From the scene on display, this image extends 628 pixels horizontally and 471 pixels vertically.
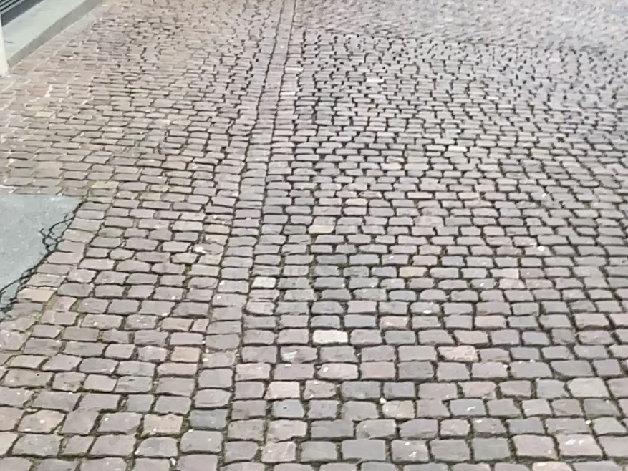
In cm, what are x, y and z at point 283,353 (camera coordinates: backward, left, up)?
(-338, 9, -35)

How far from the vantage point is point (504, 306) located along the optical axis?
371cm

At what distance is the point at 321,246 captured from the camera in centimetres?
421

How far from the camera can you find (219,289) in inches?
150

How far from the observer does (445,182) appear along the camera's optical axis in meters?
4.91

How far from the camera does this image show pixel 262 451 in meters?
2.85

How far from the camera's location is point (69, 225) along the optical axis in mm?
4332

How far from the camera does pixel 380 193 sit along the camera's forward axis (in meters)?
4.75

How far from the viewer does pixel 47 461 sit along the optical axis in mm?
2777

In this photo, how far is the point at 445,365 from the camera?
3.31 meters
